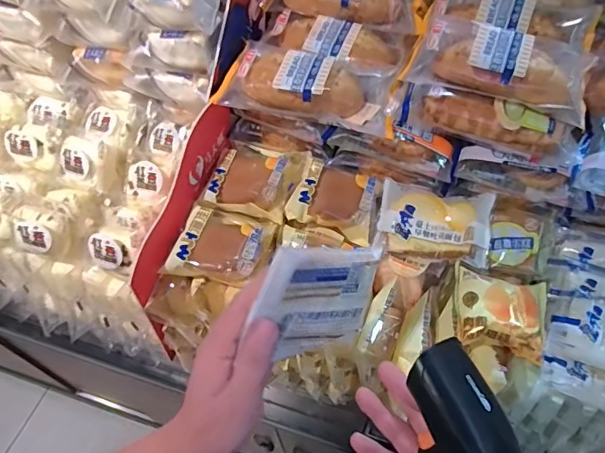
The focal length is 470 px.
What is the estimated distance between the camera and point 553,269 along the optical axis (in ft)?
1.769

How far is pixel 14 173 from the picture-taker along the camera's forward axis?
672mm

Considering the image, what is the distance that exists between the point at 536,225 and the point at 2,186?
68.0cm

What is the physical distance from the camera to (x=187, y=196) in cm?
58.4

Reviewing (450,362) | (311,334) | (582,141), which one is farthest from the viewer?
(582,141)

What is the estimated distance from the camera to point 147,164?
599mm

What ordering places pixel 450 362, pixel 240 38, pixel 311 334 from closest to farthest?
pixel 450 362 → pixel 311 334 → pixel 240 38

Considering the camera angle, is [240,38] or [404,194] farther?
[240,38]

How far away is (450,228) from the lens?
0.564 m

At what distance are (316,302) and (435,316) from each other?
8.73 inches

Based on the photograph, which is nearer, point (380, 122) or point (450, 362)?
point (450, 362)

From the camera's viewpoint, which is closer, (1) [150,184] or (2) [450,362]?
(2) [450,362]

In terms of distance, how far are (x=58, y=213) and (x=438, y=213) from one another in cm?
47.1

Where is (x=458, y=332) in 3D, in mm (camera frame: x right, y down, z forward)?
(174, 118, 505)

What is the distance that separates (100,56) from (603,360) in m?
0.713

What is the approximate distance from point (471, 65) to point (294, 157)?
25.3cm

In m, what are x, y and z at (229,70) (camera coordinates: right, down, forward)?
(-0.092, -0.200, 0.607)

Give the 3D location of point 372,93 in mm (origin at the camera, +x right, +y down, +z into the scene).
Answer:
(90, -168, 587)

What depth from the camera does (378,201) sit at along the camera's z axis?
0.591 m

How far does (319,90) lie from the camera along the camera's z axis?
21.39 inches

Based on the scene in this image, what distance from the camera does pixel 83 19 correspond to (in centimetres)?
62.9

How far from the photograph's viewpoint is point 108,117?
0.656 m

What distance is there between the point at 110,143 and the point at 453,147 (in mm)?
437
